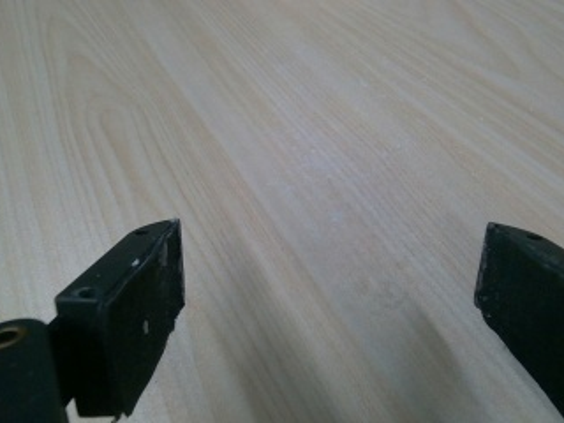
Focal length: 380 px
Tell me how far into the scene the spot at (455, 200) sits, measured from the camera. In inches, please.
Close to 5.7 inches.
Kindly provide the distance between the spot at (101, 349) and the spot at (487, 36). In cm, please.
Approximately 21.1 centimetres.
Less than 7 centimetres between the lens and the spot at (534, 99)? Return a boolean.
False
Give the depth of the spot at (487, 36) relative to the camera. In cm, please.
Maybe 18.7 centimetres.
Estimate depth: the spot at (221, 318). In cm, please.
Somewhere near 13.1 centimetres.
